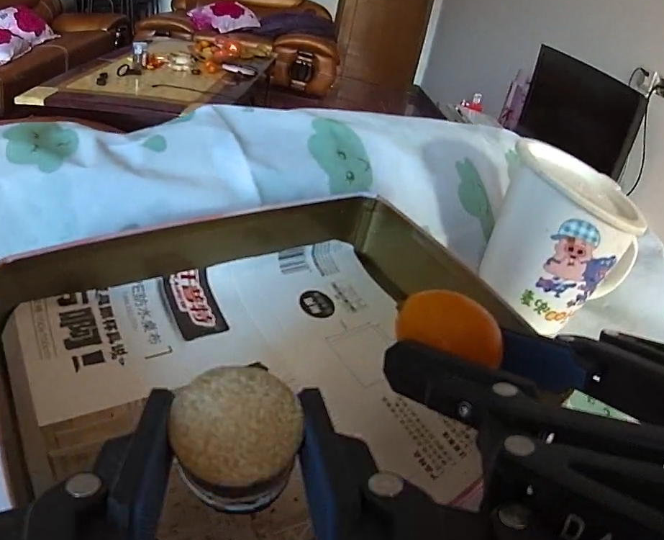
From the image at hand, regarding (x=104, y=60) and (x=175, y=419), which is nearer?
(x=175, y=419)

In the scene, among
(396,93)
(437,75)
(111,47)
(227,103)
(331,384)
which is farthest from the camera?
(396,93)

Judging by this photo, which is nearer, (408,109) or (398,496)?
(398,496)

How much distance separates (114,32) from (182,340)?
3366 mm

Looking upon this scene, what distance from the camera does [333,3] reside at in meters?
3.60

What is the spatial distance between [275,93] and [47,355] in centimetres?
314.6

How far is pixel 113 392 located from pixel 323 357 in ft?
0.31

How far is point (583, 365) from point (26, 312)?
0.21 metres

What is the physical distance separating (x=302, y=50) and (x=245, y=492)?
10.698 ft

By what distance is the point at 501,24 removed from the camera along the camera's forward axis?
8.780 feet

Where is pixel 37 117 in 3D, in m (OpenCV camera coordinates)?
(-0.958, -0.541, 1.177)

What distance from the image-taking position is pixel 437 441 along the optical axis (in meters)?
0.18

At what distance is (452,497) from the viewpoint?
0.15 metres

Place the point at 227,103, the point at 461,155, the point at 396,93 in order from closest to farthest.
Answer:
the point at 461,155
the point at 227,103
the point at 396,93

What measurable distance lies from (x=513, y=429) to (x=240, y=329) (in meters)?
0.13

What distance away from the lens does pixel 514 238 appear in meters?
0.25

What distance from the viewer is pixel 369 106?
348.9 cm

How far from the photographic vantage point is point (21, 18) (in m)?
1.90

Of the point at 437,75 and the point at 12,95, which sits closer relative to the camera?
the point at 12,95

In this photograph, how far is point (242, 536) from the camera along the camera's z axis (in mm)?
124

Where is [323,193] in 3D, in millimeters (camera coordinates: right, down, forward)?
(-4, -43, 249)

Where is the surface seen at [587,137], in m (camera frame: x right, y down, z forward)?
(1.137, -0.564, 1.620)

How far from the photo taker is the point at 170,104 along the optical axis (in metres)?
1.28
